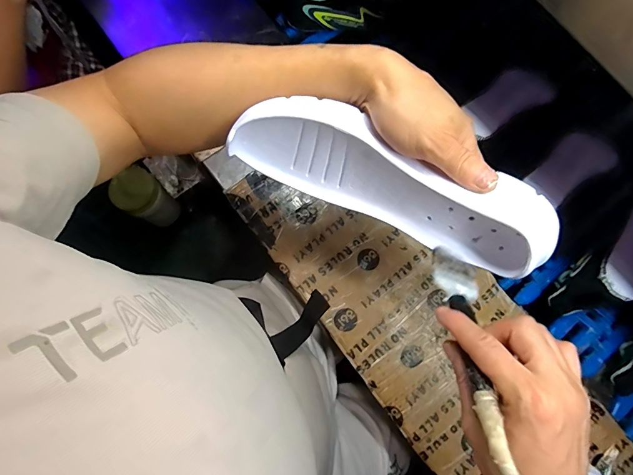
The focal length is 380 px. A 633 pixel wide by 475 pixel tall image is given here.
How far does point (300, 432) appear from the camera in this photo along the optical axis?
360 millimetres

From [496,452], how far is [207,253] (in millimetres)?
968

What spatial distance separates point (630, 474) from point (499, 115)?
1.743 feet

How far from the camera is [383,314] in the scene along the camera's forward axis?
54.8 cm

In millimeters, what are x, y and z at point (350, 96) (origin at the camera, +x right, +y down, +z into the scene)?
(26, -108, 291)

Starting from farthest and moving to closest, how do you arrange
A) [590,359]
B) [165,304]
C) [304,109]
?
[590,359] → [304,109] → [165,304]

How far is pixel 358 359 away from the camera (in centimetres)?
53.9

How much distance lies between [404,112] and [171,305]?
0.681ft

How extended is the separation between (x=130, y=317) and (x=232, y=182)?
0.404m

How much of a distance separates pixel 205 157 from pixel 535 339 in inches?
19.70

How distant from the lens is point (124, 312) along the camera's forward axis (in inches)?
7.80

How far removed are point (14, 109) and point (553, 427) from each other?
397mm

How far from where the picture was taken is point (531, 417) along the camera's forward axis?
23.1cm

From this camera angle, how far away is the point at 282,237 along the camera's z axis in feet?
1.846

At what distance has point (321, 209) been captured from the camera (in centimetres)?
57.6

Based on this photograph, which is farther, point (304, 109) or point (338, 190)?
point (338, 190)

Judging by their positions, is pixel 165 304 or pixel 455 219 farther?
pixel 455 219

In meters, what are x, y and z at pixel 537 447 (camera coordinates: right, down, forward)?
(0.134, 0.127, 0.230)

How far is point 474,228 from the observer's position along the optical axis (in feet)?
1.124

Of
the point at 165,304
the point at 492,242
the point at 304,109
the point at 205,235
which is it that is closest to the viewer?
the point at 165,304

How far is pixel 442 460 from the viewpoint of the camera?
518mm

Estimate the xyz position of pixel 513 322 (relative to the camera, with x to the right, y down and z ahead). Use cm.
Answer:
(14.0, 6.0, 27.1)

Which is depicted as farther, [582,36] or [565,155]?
[565,155]
